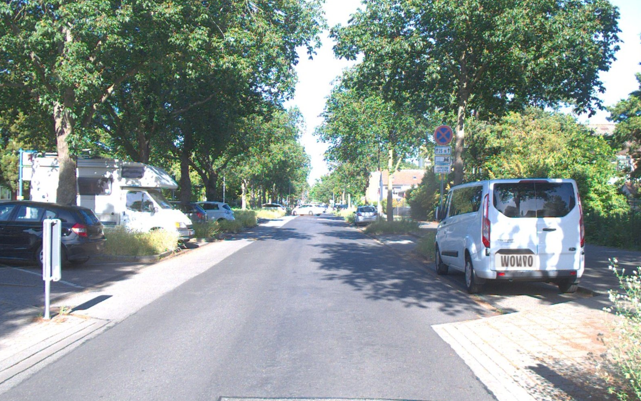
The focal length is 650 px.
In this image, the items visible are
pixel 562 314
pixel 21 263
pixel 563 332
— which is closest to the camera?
pixel 563 332

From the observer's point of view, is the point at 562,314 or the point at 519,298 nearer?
the point at 562,314

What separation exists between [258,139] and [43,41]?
29200 millimetres

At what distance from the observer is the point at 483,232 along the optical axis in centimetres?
1132

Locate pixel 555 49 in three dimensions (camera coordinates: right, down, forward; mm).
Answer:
(6445, -3936, 17814)

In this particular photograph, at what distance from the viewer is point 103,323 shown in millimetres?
8635

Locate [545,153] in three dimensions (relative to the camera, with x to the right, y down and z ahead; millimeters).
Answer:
(11393, -2276, 32948)

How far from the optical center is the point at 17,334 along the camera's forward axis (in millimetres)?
7732

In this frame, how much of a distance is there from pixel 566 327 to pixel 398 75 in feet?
45.6

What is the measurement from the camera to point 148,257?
17680 mm

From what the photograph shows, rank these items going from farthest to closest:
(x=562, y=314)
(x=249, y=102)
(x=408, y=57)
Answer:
(x=249, y=102) > (x=408, y=57) > (x=562, y=314)

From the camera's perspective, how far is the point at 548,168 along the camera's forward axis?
30787 mm

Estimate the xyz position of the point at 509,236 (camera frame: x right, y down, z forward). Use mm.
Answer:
(3207, 579, 11049)

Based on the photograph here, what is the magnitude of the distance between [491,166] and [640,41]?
2442cm

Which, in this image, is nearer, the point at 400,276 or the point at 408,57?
the point at 400,276

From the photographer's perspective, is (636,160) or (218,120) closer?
(218,120)

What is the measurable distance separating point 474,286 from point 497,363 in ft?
17.6

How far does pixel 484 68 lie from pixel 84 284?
1328 centimetres

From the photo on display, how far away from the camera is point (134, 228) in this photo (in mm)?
21032

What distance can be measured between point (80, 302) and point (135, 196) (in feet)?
40.4

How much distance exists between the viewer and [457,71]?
23706mm

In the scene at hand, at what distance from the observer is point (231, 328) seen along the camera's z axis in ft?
26.3

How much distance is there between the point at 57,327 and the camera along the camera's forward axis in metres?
8.19
